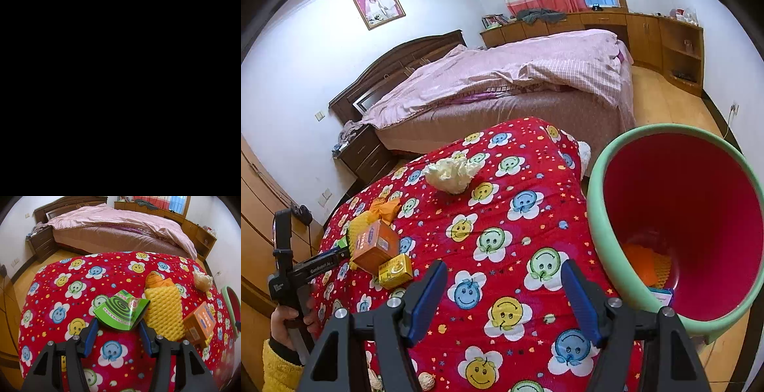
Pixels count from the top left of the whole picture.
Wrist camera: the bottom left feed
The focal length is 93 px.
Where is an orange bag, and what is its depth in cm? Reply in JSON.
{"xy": [155, 280], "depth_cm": 14.1}
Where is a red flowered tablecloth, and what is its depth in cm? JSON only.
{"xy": [60, 289], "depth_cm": 15.0}
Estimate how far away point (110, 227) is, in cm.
67.2
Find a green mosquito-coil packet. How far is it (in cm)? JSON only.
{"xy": [120, 309], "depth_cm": 11.4}
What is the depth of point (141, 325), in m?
0.100
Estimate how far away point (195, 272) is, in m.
0.159
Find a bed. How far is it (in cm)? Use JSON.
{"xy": [120, 229], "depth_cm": 64.9}
